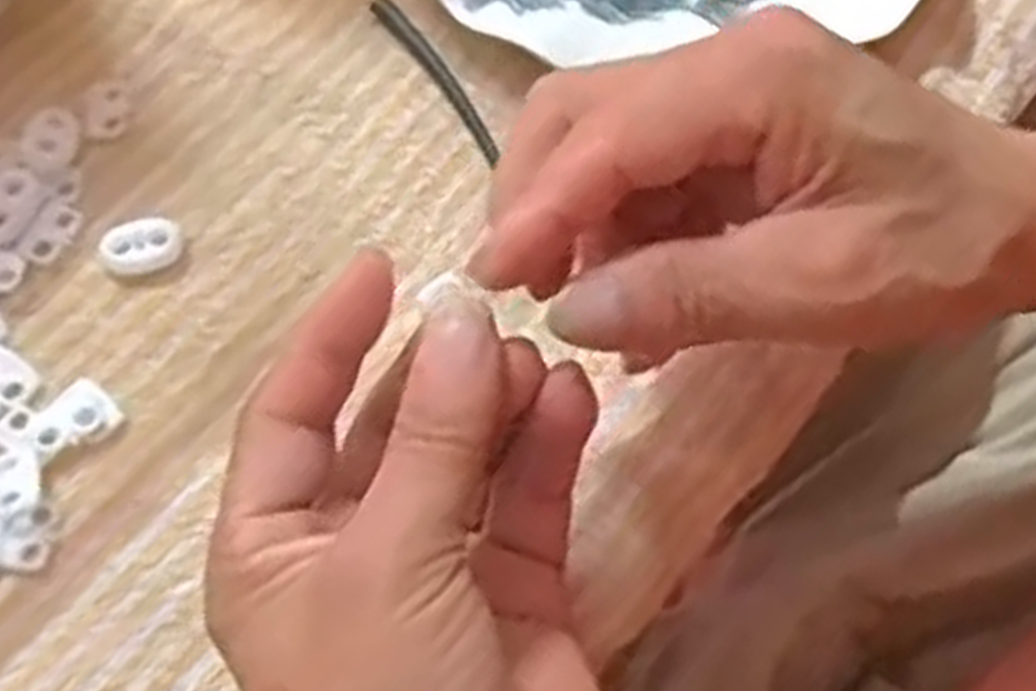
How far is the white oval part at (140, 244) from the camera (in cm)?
38.2
